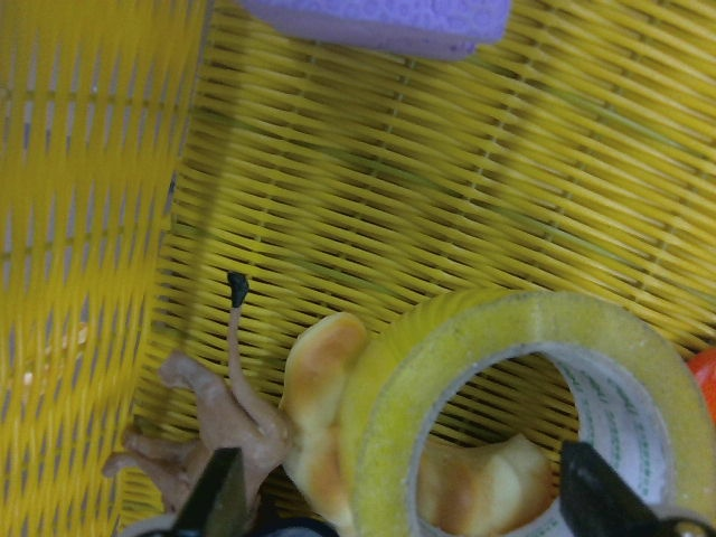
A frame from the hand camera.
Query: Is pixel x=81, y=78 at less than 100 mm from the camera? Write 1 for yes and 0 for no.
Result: 0
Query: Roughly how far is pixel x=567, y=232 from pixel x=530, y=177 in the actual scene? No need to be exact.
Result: Around 25 mm, point to point.
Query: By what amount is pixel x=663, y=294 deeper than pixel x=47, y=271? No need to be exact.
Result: About 31 mm.
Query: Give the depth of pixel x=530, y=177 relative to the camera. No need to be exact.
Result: Close to 186 mm.
